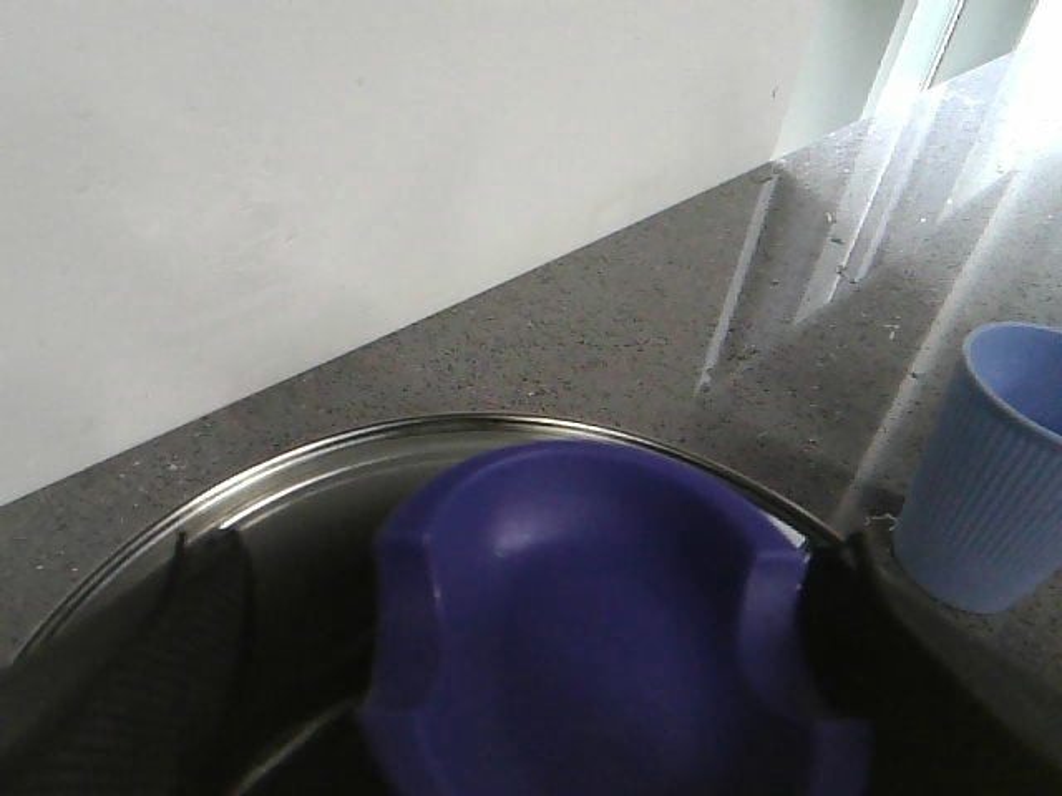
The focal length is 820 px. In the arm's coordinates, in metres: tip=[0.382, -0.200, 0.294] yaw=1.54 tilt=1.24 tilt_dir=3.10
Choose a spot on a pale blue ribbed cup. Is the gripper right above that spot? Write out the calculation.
Pale blue ribbed cup: at (979, 531)
Going straight down, the gripper lands at: (529, 597)
Error right in the image ~ 0.189 m
Error up in the image ~ 0.142 m
Image right, in the arm's axes = (cos(yaw), sin(yaw)) = (cos(1.54), sin(1.54)) = (0.031, 1.000)
Image up, in the arm's axes = (-sin(yaw), cos(yaw)) = (-1.000, 0.031)
Move = error right * image right + error up * image up = 0.189 * (0.031, 1.000) + 0.142 * (-1.000, 0.031) = (-0.136, 0.193) m
New position = tip + move = (0.382, -0.200) + (-0.136, 0.193) = (0.246, -0.007) m
Distance to move = sqrt((-0.136)**2 + 0.193**2) = 0.236 m
Lined up (within 0.02 m)? 0.236 >= 0.02, so no
